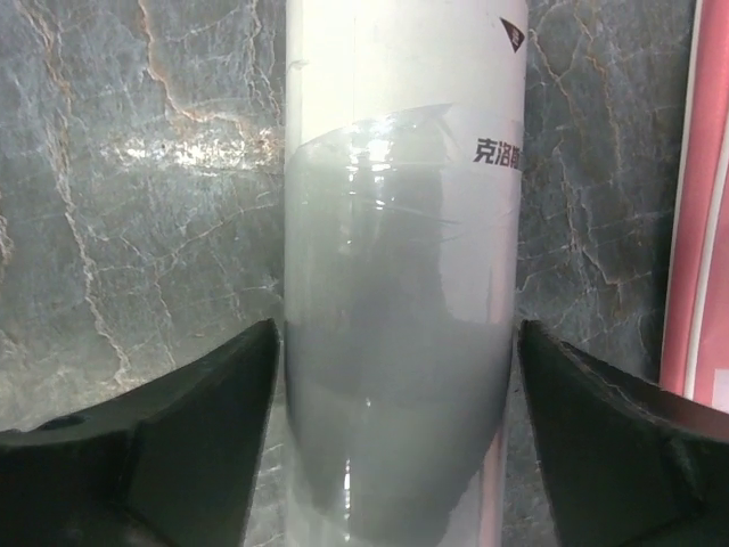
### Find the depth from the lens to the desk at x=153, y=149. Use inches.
6.8 inches

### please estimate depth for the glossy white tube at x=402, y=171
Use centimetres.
11.2 centimetres

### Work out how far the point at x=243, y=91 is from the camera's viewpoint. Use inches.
6.7 inches

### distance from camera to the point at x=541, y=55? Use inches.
6.5 inches

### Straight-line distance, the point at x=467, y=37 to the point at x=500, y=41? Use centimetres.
1.0 centimetres

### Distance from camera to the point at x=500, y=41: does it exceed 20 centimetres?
No

